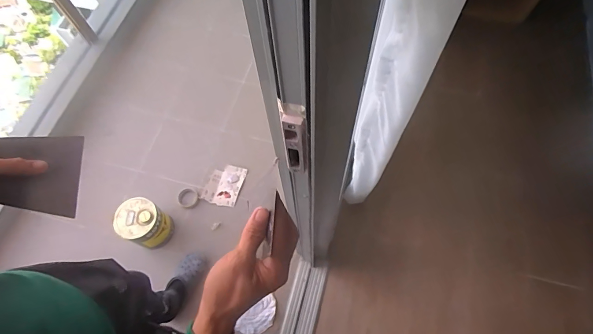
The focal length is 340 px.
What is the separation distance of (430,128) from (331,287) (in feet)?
3.094

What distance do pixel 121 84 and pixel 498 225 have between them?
6.223 feet

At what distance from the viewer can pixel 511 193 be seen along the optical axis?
4.840 feet

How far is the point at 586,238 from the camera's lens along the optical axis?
1.259 meters

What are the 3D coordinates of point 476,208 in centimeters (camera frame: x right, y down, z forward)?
(78.9, 18.2, 149.8)

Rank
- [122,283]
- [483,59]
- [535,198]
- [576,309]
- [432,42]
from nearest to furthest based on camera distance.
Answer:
[122,283]
[432,42]
[576,309]
[535,198]
[483,59]

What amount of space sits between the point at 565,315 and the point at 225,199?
1336 mm

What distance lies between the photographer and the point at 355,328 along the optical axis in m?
1.234

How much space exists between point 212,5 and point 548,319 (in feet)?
6.662

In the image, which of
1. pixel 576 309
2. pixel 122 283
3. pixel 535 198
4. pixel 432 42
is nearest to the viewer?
pixel 122 283

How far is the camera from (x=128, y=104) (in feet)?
5.672

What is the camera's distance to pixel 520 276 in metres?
1.318

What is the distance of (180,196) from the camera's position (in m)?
1.468

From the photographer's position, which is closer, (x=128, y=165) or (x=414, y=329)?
(x=414, y=329)

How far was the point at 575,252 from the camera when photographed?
1.259 meters

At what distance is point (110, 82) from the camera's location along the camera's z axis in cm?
176.0

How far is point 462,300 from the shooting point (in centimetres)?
132.0

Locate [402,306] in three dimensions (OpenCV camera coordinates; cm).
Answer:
(38.3, 50.5, 123.8)

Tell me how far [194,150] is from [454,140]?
1243 millimetres

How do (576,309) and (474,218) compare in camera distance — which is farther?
(474,218)

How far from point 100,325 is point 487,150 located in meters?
1.643

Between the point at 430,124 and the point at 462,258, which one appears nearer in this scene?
the point at 462,258

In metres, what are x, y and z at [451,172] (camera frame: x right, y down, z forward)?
(0.726, 0.028, 1.607)
